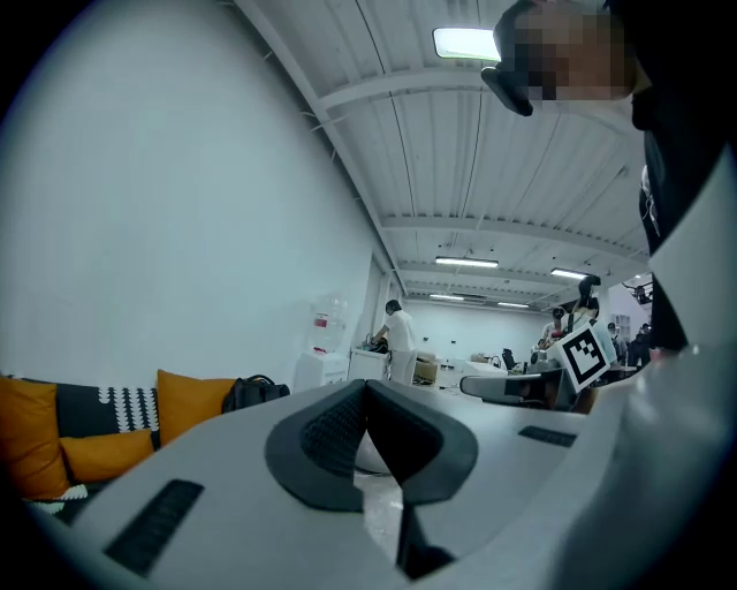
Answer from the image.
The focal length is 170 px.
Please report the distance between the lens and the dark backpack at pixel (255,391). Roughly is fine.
0.6 m.

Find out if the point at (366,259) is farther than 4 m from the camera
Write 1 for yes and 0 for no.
0

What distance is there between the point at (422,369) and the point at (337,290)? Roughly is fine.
2.9 m.

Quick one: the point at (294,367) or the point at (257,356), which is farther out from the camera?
The point at (294,367).

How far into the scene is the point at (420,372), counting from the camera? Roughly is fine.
3.5 m.

